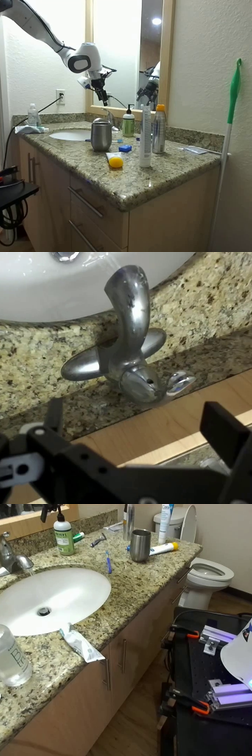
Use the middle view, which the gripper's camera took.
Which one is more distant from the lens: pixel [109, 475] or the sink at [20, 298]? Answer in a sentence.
In this photo, of pixel [109, 475] and the sink at [20, 298], the more distant one is the sink at [20, 298].
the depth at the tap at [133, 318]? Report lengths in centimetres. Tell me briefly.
The tap at [133, 318] is at a depth of 25.3 cm.
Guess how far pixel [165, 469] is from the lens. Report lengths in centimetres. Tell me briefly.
The depth of pixel [165, 469] is 10.0 cm.
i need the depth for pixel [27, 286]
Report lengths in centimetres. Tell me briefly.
The distance between the lens and pixel [27, 286] is 28.1 cm.
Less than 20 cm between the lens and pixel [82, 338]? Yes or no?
No.
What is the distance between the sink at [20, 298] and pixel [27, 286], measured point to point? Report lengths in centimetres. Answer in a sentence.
The Euclidean distance from the sink at [20, 298] to pixel [27, 286] measures 1.5 cm.
